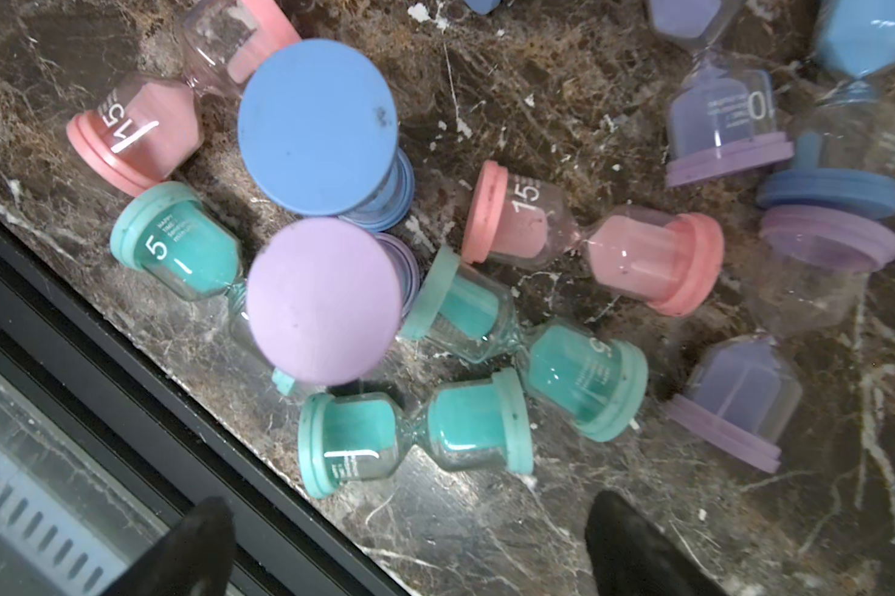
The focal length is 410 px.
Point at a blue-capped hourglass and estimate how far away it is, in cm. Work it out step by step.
Location: (319, 126)
Edges: (244, 161), (398, 121)
Apparent size = √((398 − 244)² + (161 − 121)²) = 159 px
Physical size ≈ 4.3 cm
Distance from the camera = focal length × physical size / apparent size = 410 × 4.3 / 159 = 11.1 cm
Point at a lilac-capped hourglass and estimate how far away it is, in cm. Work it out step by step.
Location: (324, 301)
Edges: (290, 376), (358, 226)
Apparent size = √((358 − 290)² + (376 − 226)²) = 165 px
Physical size ≈ 4.2 cm
Distance from the camera = focal length × physical size / apparent size = 410 × 4.2 / 165 = 10.4 cm
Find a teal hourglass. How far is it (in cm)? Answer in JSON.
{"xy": [415, 433], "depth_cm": 18.8}
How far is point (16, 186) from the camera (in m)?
0.22
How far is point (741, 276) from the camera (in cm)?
20.0
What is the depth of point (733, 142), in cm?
15.8
